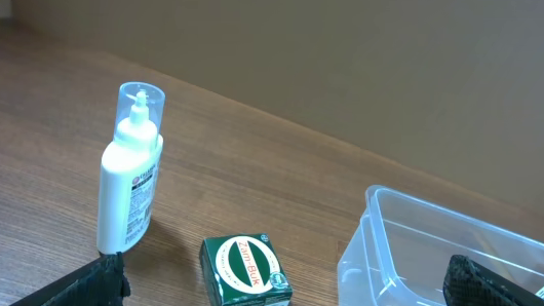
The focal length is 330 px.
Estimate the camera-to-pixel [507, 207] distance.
62.5 centimeters
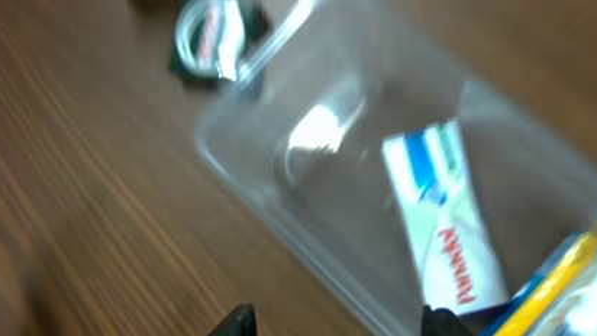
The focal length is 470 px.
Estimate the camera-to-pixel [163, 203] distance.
38.4 centimeters
